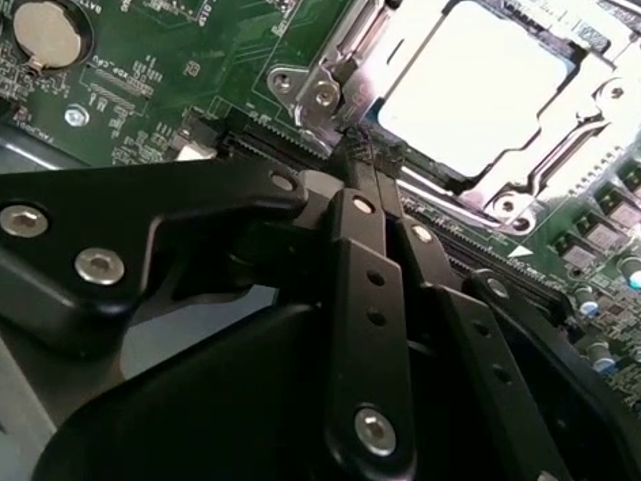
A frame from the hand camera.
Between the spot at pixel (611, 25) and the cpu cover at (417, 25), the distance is 0.054 m.
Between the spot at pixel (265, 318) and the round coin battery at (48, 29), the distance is 0.121 m.
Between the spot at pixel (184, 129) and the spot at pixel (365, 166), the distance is 0.066 m.
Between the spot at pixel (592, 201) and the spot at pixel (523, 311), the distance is 0.084 m.
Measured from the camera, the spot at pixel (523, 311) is 0.115 m away.
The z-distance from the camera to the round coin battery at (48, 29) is 0.151 m.
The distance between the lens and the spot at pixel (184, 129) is 0.173 m.
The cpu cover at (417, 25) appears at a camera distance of 0.142 m.
